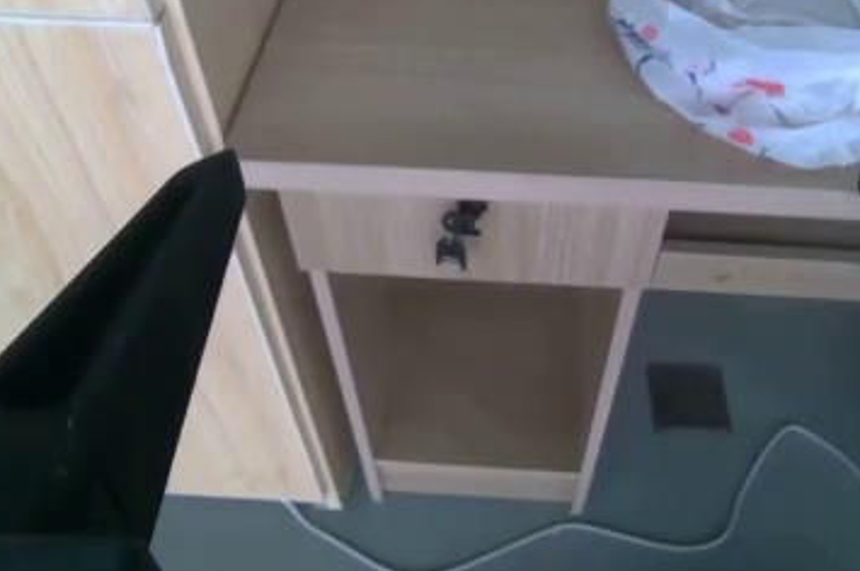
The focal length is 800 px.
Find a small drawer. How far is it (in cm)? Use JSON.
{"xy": [548, 243], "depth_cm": 61.5}
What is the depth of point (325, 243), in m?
0.63
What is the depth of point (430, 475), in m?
1.02
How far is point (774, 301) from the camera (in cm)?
124.6
